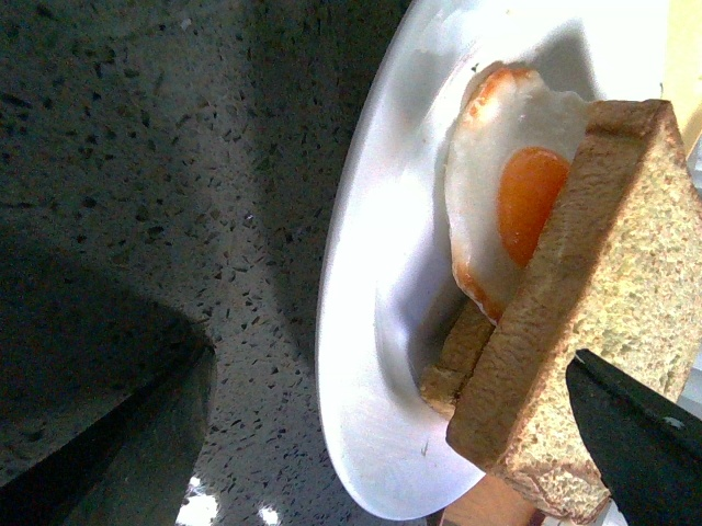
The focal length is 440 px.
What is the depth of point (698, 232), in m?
0.163
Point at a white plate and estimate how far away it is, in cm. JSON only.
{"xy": [388, 293], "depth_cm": 13.7}
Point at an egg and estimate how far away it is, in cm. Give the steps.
Position in the image: (520, 130)
Endpoints: (454, 277), (542, 80)
Span in pixels = √((542 − 454)² + (277 − 80)²) = 216 px
Real span ≈ 7.3 cm
Depth = focal length × real span ÷ span in pixels = 440 × 7.3 ÷ 216 = 14.9 cm
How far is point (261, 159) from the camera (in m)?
0.094
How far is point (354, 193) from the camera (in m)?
0.076
